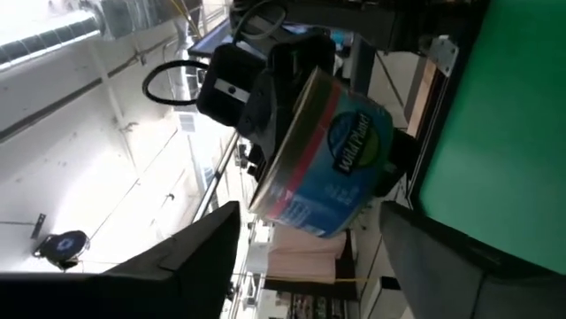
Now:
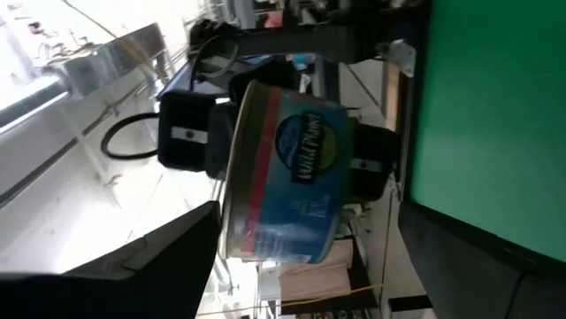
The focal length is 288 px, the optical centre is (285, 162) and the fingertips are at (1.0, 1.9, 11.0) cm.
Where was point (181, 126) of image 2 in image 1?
[226, 80]
